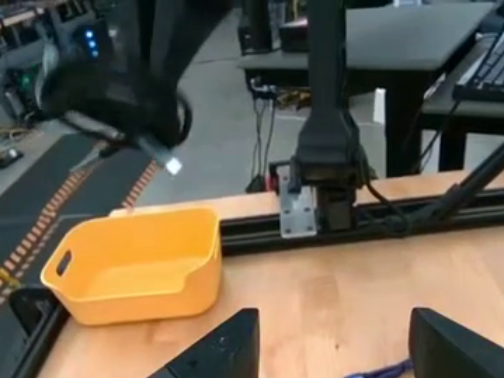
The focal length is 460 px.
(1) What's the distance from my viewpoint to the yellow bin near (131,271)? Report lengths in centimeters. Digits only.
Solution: 63.3
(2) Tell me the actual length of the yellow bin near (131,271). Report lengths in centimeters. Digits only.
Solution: 21.1
